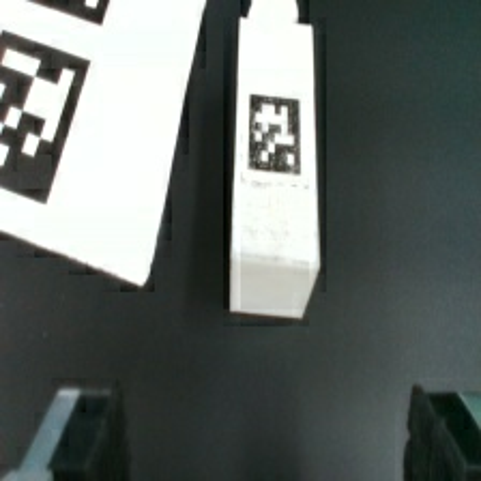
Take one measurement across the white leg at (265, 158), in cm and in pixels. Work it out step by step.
Actual size ≈ 3.1 cm
Edges: (235, 158), (316, 158)
Size in the image = 316 - 235 = 81 px
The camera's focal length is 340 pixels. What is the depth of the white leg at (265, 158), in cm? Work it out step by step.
Distance from the camera = focal length * actual size / size in the image = 340 * 3.1 / 81 = 13.0 cm
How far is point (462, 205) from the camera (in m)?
0.161
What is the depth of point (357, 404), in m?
0.135
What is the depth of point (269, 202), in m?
0.122
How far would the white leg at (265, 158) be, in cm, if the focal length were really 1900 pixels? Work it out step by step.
Distance from the camera = focal length * actual size / size in the image = 1900 * 3.1 / 81 = 72.7 cm
